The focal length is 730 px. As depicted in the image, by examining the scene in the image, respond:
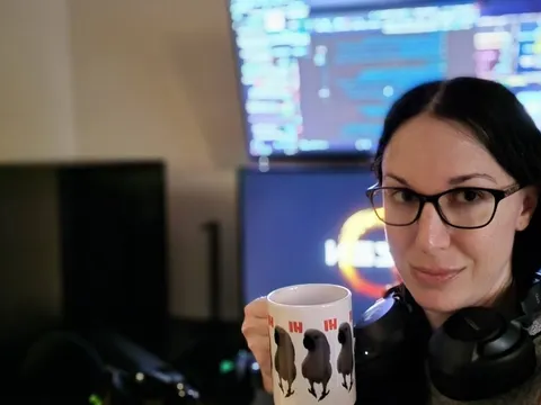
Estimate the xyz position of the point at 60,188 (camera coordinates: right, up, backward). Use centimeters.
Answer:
(-53, 4, -186)

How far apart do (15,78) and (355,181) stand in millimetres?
1043

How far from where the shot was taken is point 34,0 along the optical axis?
85.3 inches

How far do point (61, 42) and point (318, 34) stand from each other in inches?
34.2

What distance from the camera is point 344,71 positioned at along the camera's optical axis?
182 cm

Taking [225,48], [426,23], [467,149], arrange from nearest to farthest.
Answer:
[467,149] < [426,23] < [225,48]

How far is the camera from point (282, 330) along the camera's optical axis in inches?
27.4

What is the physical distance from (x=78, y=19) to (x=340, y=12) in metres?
0.89

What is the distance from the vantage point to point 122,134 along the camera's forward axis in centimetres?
223

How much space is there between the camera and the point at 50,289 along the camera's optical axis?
6.10ft

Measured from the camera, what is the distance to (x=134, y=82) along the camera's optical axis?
2.18m

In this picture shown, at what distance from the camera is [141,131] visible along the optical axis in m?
2.20

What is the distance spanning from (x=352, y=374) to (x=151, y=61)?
1612 millimetres

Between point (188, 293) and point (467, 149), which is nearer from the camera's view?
point (467, 149)

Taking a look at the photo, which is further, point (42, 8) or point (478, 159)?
point (42, 8)

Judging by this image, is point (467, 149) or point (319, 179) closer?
point (467, 149)

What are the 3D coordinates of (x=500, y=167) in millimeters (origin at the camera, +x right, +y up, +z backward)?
(235, 36, -743)

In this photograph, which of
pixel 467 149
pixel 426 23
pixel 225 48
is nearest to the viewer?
pixel 467 149

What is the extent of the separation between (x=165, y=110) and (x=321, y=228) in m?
0.67

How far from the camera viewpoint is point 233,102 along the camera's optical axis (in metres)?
2.08

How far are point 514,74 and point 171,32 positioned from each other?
0.98 metres

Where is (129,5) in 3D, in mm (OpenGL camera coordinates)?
(-414, 579, -2155)

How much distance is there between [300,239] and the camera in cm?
180
